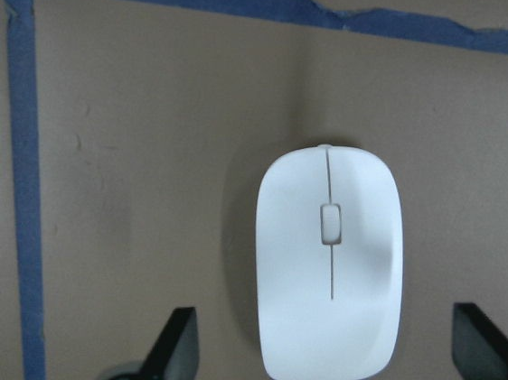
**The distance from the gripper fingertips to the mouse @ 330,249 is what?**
Roughly 1.0 inches

